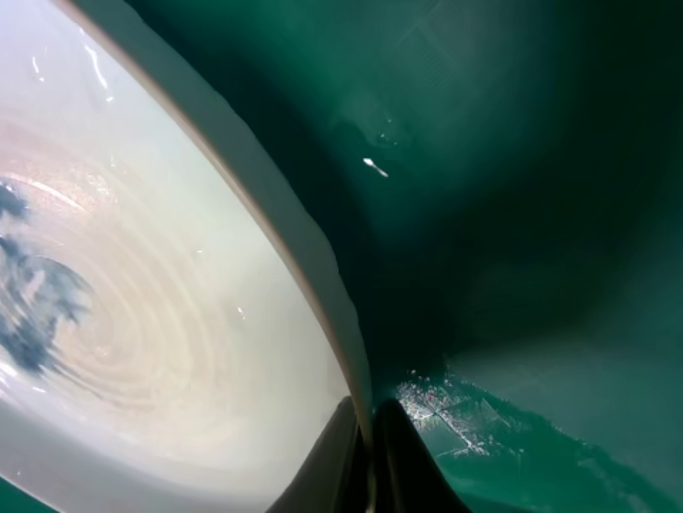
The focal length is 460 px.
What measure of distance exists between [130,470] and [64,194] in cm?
10.3

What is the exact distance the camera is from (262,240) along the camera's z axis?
9.0 cm

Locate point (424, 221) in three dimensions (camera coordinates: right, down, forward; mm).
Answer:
(15, -6, 81)

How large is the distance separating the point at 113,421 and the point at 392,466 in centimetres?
11.9

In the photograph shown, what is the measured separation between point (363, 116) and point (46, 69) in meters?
0.06

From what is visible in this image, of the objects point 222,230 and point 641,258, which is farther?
point 222,230

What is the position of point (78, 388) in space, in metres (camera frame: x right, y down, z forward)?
(-0.081, 0.041, 0.147)

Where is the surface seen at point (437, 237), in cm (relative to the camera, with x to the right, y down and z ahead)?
(1.7, -0.3, 8.1)

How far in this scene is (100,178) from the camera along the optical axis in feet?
0.31

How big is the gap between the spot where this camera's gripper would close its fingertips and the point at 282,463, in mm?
45

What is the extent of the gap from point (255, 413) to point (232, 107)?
0.08 metres

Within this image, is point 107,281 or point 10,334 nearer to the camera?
point 107,281

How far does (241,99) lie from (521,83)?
4.6 centimetres

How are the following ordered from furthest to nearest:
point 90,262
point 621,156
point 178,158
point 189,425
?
point 189,425 → point 90,262 → point 178,158 → point 621,156

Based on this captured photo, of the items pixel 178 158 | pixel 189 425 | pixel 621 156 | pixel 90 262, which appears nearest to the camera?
pixel 621 156

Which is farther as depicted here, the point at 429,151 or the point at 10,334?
the point at 10,334

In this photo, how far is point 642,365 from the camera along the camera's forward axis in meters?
0.08

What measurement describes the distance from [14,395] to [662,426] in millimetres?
188

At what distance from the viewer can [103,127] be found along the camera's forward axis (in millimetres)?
89

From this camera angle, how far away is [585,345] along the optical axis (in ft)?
0.27

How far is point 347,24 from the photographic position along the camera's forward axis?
69 millimetres

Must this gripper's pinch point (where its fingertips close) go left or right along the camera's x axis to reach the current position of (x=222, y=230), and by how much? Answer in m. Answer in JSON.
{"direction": "left", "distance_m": 0.029}

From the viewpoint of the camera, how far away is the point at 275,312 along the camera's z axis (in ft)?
0.32

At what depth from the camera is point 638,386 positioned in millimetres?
82

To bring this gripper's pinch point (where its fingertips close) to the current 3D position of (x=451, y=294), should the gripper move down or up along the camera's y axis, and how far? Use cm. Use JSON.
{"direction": "up", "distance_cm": 2.7}

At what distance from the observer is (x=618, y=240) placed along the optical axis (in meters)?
0.07

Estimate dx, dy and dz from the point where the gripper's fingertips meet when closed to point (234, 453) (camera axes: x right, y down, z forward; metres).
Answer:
(-0.036, 0.022, 0.039)
